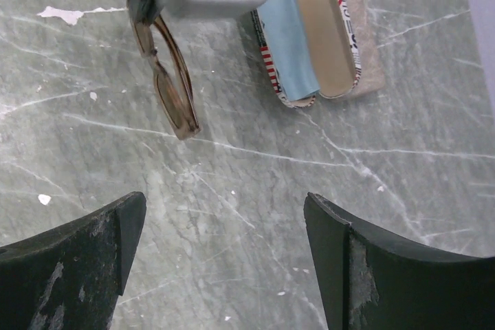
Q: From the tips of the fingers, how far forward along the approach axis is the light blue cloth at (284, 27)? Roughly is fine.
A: Roughly 10 in
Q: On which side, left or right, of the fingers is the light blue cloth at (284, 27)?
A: Right
